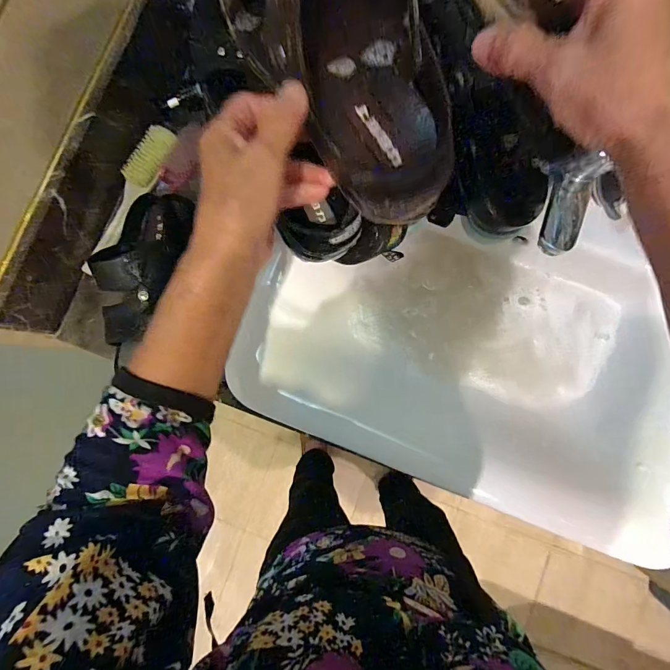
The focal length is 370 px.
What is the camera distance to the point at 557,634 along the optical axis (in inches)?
41.89

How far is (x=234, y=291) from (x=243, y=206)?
51 mm

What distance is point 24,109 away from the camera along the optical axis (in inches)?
15.46

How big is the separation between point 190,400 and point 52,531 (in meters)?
0.10

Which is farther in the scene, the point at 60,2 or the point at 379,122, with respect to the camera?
the point at 60,2

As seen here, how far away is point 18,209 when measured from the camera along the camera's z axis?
0.42m

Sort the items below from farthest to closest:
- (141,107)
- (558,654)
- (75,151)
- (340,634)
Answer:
1. (558,654)
2. (141,107)
3. (75,151)
4. (340,634)

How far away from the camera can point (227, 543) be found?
3.750 feet

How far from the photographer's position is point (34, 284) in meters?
0.47

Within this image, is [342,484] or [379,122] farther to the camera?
[342,484]

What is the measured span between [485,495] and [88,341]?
562 millimetres

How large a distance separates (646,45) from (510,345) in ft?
1.20

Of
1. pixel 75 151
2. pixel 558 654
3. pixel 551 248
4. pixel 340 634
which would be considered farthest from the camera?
pixel 558 654

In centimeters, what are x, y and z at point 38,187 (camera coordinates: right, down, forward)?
(-34.4, -17.1, 43.1)

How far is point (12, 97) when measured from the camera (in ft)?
1.25

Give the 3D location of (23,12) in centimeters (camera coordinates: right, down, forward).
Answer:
(-30.5, -31.6, 36.3)

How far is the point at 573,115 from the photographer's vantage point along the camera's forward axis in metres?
0.19

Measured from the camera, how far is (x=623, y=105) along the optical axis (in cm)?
17.1

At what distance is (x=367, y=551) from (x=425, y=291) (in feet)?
1.06

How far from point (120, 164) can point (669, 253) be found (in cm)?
60.0

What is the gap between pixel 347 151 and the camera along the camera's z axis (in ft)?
0.84

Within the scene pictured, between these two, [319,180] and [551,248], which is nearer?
[319,180]

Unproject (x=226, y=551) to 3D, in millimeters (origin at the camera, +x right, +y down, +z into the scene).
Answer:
(-334, 665, 1141)
